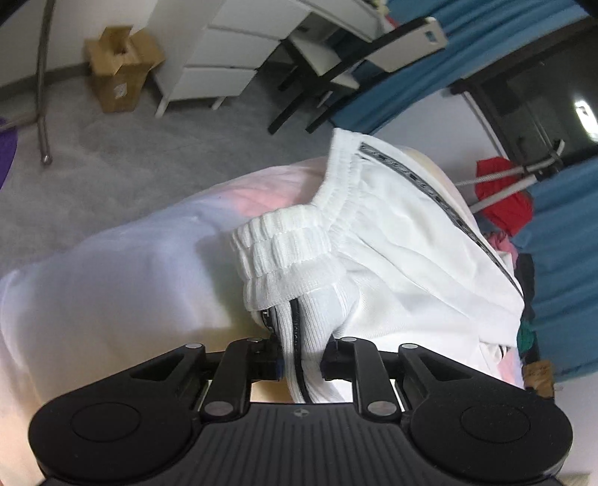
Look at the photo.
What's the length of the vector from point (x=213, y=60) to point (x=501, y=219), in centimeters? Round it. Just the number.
149

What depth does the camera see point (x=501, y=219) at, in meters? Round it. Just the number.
1.17

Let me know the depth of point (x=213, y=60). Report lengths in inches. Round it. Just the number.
29

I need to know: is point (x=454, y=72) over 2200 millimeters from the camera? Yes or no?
no

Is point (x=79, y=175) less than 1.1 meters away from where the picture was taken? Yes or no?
yes

